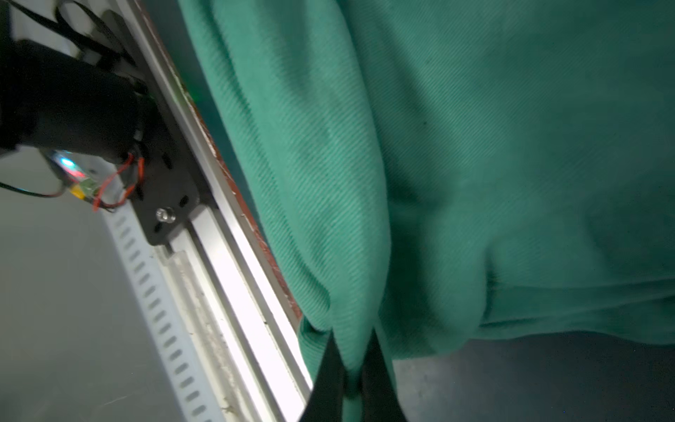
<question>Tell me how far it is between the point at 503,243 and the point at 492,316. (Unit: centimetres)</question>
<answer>4.0 cm</answer>
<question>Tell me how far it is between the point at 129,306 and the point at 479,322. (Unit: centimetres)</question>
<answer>28.5 cm</answer>
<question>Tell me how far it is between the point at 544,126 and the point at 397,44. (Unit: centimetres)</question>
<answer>7.0 cm</answer>
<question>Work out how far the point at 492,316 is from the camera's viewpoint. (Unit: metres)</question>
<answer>0.123 m</answer>
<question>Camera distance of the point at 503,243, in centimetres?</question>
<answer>10.9 cm</answer>
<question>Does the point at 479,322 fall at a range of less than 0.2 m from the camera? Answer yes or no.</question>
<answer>yes</answer>
